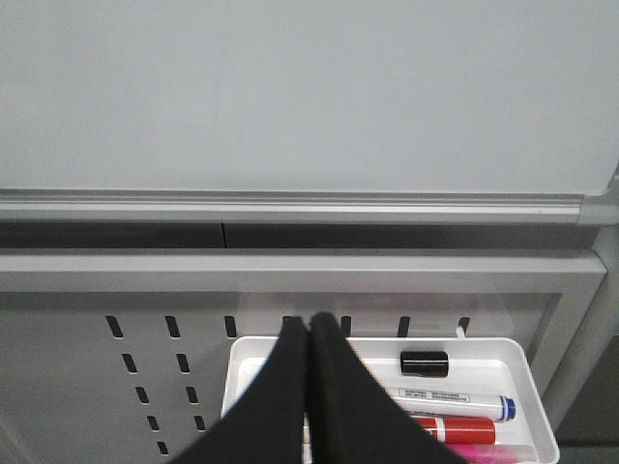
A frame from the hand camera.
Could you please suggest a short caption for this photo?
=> Dark gripper near a tray of colourful items
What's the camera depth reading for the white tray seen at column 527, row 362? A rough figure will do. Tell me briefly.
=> About 311 mm from the camera.
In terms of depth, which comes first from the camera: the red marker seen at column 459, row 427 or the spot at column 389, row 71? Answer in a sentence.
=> The spot at column 389, row 71 is the nearer one.
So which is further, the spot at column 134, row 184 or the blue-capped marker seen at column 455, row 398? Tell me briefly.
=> The blue-capped marker seen at column 455, row 398, I'd say.
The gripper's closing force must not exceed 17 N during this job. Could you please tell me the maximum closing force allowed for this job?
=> 17 N
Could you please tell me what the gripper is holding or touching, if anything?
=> The gripper does not appear to be holding anything.
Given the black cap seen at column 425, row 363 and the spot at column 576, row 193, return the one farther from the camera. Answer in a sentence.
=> It would be the black cap seen at column 425, row 363.
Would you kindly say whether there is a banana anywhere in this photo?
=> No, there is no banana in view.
